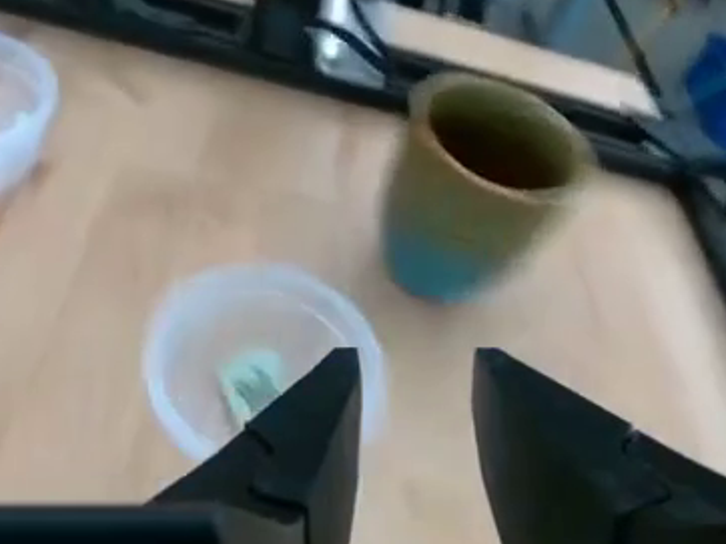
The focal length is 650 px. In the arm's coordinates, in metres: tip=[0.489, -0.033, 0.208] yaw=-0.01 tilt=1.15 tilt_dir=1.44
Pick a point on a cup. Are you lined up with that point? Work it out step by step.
Cup: at (496, 165)
Going straight down, the gripper lands: below the picture
Offset right in the picture ≈ 0.110 m
Offset up in the picture ≈ 0.244 m
Picture right, in the arm's axes = (cos(yaw), sin(yaw)) = (cos(-0.01), sin(-0.01)) = (1.000, -0.010)
Picture up, in the arm's axes = (-sin(yaw), cos(yaw)) = (0.010, 1.000)
Move = offset right · picture right + offset up · picture up = 0.110 · (1.000, -0.010) + 0.244 · (0.010, 1.000) = (0.112, 0.243) m
Target = tip + move = (0.489, -0.033) + (0.112, 0.243) = (0.601, 0.210) m
Length of the move = √(0.112² + 0.243²) = 0.268 m
Lined up (within 0.02 m)? 0.268 ≥ 0.02, so no
